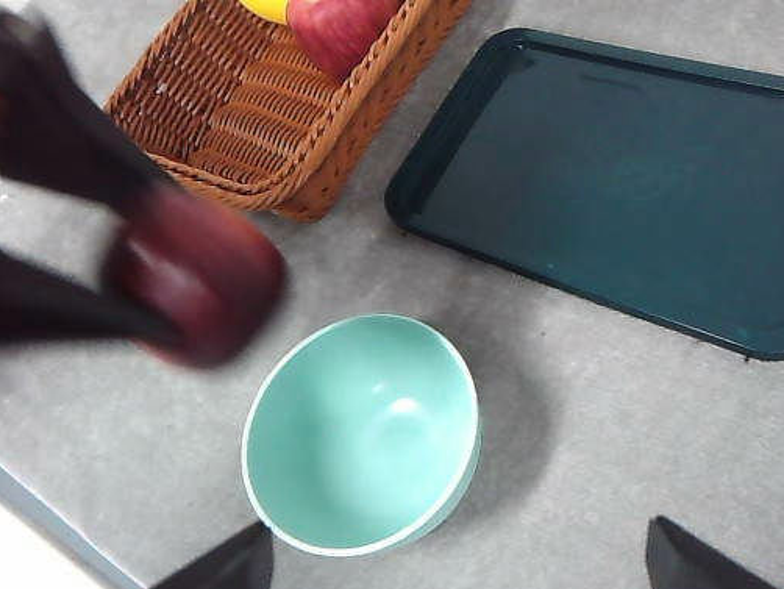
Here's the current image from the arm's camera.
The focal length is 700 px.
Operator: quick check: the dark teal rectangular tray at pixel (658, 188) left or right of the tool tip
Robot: Right.
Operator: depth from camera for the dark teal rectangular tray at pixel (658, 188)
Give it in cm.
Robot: 39.4 cm.
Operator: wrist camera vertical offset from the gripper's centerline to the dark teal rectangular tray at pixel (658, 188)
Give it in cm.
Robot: Up: 2.6 cm.
